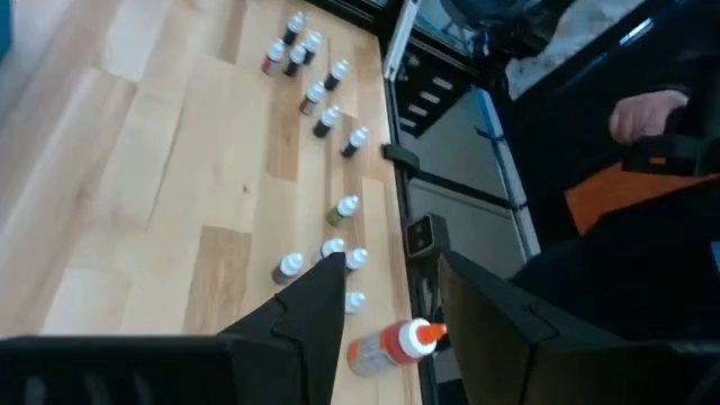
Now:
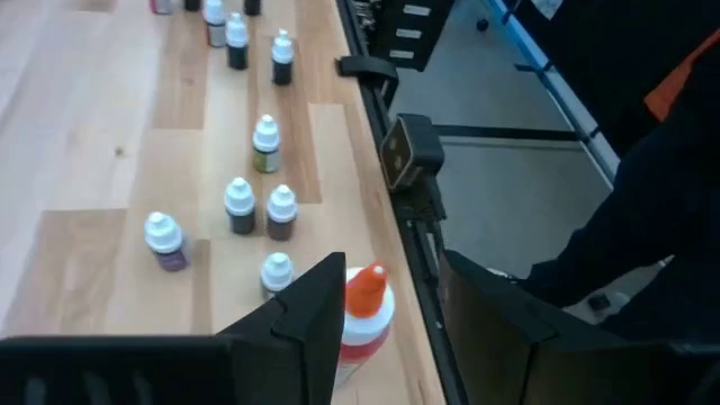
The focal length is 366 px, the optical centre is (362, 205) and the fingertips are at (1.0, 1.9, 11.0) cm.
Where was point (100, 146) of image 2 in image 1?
[233, 182]
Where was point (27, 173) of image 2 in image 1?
[190, 194]
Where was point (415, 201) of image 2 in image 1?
[424, 270]
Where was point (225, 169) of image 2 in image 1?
[310, 216]
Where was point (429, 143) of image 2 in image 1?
[443, 238]
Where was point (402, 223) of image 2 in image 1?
[410, 280]
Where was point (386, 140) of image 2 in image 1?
[413, 223]
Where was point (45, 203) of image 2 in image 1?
[203, 219]
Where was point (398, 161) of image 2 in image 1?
[421, 242]
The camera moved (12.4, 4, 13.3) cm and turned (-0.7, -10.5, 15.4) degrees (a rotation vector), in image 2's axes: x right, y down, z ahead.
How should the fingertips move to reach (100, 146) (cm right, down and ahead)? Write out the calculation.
In image 1: (233, 182)
Lens distortion: small
Without the rotation = (233, 182) rotated by (0.7, 10.5, -15.4) degrees = (302, 203)
Disparity in x = 302 - 100 = 202 px
Pixels from centre = 302 - 362 = -60 px
Depth = (focal length · move right - pixels from centre · move ahead) / disparity = (366 · 12.4 - (-60) · 13.3) / 202 = (4538.4 - (-798)) / 202 = 5336.4 / 202 = 26.4 cm
Right of the camera ≈ -19.2 cm
Down from the camera ≈ -4.3 cm
From the fingertips = (right, down, depth) - fingertips = (-19.2, -4.3, 26.4) - (1.0, 1.9, 11.0) = (-20.2, -6.2, 15.4) cm
Would closing now pinch that exact spot? no
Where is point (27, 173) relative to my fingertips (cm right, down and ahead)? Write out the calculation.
In image 1: (190, 194)
Lens distortion: small
Without the rotation = (190, 194) rotated by (0.7, 10.5, -15.4) degrees = (268, 225)
Disparity in x = 268 - 27 = 241 px
Pixels from centre = 268 - 362 = -94 px
Depth = (focal length · move right - pixels from centre · move ahead) / disparity = (366 · 12.4 - (-94) · 13.3) / 241 = (4538.4 - (-1250.2)) / 241 = 5788.6 / 241 = 24.0 cm
Right of the camera ≈ -22.3 cm
Down from the camera ≈ -2.1 cm
From the fingertips = (right, down, depth) - fingertips = (-22.3, -2.1, 24.0) - (1.0, 1.9, 11.0) = (-23.3, -4.0, 13.0) cm
Would closing now pinch that exact spot? no
